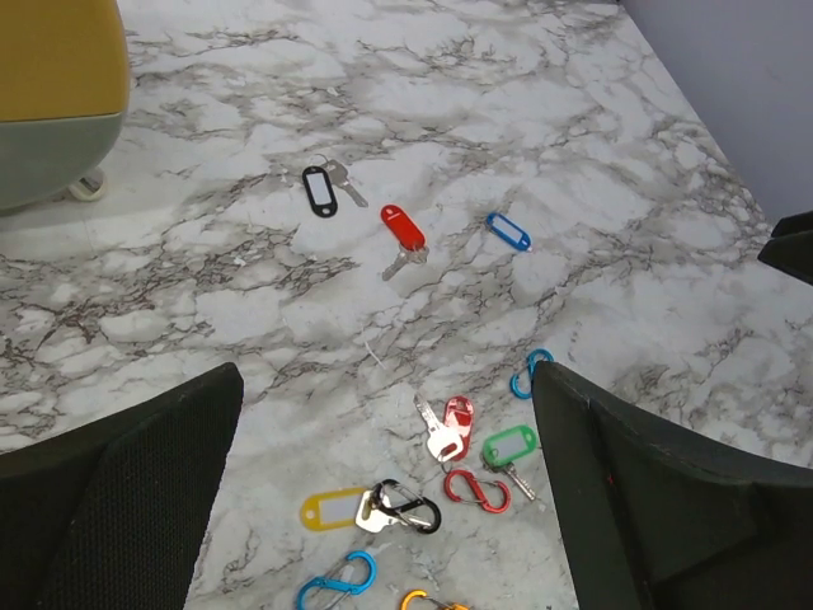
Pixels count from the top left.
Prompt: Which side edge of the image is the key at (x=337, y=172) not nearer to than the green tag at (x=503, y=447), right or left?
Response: right

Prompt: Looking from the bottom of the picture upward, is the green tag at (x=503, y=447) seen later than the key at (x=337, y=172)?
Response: no

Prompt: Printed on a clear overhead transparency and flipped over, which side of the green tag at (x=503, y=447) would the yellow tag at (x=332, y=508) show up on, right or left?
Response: right

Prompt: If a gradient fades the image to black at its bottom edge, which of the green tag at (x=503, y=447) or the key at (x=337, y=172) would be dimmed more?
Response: the green tag

